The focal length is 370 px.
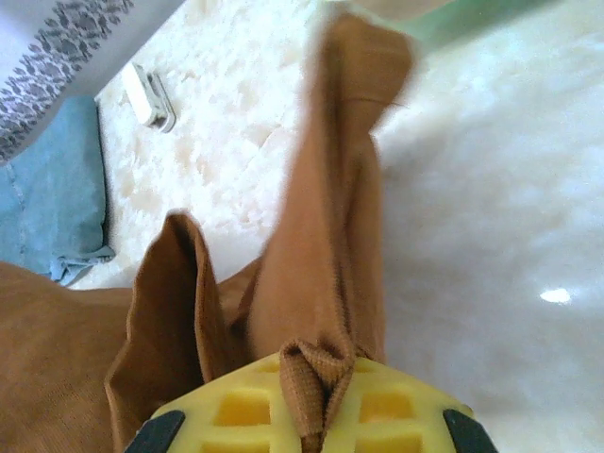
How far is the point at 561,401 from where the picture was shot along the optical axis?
0.21 metres

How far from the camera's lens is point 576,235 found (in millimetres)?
213

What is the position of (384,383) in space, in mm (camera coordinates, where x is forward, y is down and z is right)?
(72, 30, 16)

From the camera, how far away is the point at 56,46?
0.54m

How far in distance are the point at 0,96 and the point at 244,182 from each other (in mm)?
520

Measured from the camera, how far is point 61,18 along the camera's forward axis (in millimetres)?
499

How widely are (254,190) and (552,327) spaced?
10.59 inches

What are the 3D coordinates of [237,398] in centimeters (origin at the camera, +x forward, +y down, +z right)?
(7.1, 3.2, -1.2)

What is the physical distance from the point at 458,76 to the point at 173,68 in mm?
376

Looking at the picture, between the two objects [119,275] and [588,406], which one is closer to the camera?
[588,406]

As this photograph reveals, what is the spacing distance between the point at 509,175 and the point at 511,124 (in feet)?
0.11

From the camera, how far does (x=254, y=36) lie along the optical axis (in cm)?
39.9

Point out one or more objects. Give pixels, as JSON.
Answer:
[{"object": "trousers", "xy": [321, 245]}]

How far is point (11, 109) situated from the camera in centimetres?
63.8

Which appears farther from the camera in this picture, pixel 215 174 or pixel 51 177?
pixel 51 177

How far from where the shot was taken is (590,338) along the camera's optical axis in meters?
0.20

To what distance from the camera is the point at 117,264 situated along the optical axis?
519 mm
